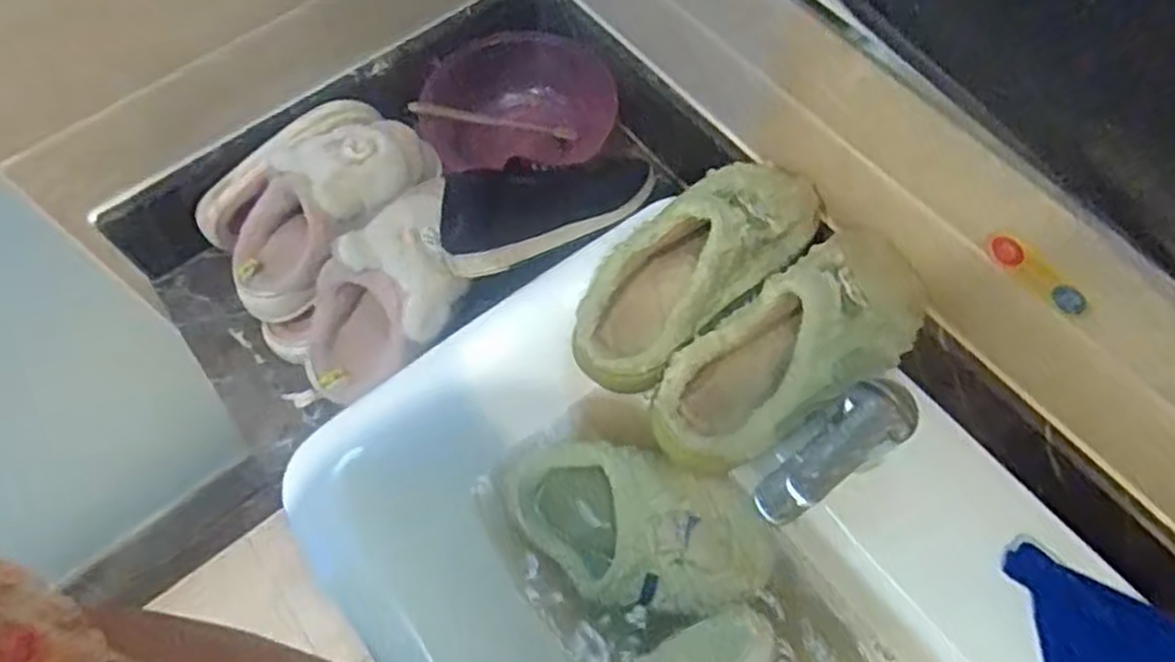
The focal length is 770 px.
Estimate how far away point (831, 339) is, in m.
0.540
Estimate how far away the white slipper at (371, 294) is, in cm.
66.4
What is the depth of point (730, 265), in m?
0.577
